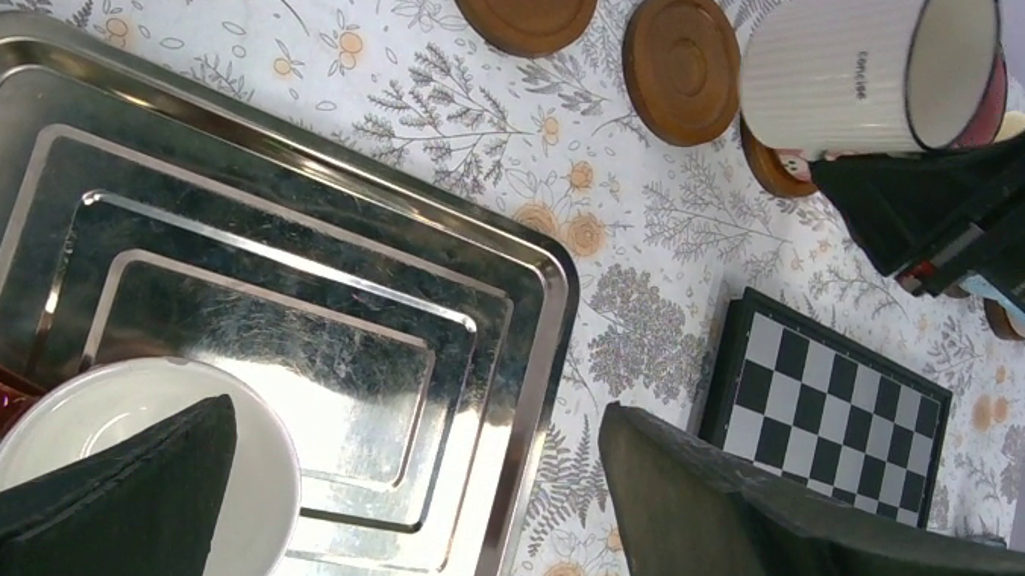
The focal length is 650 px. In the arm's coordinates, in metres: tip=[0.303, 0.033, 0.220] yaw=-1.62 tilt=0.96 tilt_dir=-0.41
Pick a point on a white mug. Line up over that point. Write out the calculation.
White mug: at (868, 62)
Where the gripper would land: (238, 376)
Offset right in the picture ≈ 0.275 m
Offset up in the picture ≈ 0.158 m
Picture right, in the arm's axes = (cos(yaw), sin(yaw)) = (cos(-1.62), sin(-1.62)) = (-0.049, -0.999)
Picture up, in the arm's axes = (-sin(yaw), cos(yaw)) = (0.999, -0.049)
Move = offset right × picture right + offset up × picture up = 0.275 × (-0.049, -0.999) + 0.158 × (0.999, -0.049) = (0.144, -0.282) m
Target = tip + move = (0.303, 0.033) + (0.144, -0.282) = (0.447, -0.249) m
Length of the move = √(0.144² + (-0.282)²) = 0.317 m
Lined up already (within 0.02 m)? 0.317 ≥ 0.02, so no
